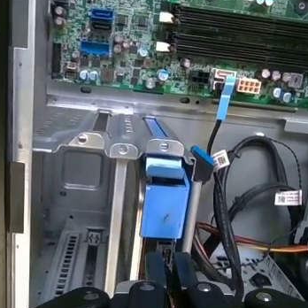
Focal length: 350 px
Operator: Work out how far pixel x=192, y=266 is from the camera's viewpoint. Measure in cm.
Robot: It's about 14.1 centimetres away.
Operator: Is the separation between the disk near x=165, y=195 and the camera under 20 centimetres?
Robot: yes
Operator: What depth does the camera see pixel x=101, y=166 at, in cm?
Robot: I'd say 32.4 centimetres.
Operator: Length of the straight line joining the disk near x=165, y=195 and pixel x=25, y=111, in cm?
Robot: That's roughly 7.2 centimetres.
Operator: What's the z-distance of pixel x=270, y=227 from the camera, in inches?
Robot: Depth: 14.0 inches.
